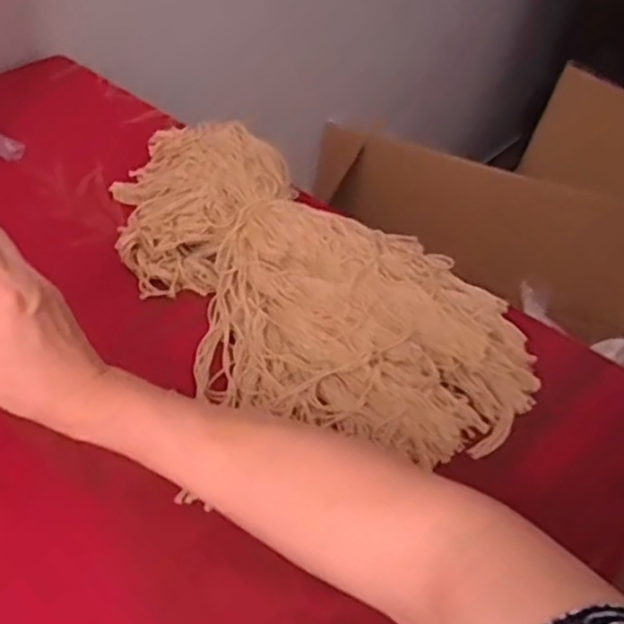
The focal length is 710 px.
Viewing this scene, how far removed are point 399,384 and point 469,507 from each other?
17.2 cm

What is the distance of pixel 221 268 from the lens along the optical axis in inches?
22.95

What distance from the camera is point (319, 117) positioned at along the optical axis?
1.140m

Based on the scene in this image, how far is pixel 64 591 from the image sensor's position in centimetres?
38.9

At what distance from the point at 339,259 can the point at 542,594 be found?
0.319 m

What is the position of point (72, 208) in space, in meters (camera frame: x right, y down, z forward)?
(-0.233, -0.100, 0.671)

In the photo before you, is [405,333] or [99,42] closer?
[405,333]

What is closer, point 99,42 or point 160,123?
point 160,123

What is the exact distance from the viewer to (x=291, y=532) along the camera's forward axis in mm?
357

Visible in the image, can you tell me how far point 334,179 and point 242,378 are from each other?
2.543ft

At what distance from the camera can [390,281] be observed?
571 mm

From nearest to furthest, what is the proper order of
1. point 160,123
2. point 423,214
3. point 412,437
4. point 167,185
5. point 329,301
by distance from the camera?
point 412,437 → point 329,301 → point 167,185 → point 160,123 → point 423,214

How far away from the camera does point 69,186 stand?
693 millimetres

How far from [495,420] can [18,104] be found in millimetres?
647

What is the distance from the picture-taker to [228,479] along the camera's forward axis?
1.196 ft

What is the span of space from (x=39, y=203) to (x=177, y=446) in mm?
403

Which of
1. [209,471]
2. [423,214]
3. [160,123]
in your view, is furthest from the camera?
[423,214]

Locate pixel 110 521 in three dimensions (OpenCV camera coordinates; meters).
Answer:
(-0.124, 0.129, 0.419)

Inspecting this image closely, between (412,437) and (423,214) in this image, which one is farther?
(423,214)

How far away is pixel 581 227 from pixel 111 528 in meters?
0.942

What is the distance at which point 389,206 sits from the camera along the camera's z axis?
1294mm

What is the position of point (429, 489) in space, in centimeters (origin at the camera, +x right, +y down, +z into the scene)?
(5.6, 8.6, 34.7)

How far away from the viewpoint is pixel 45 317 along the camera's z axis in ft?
1.270
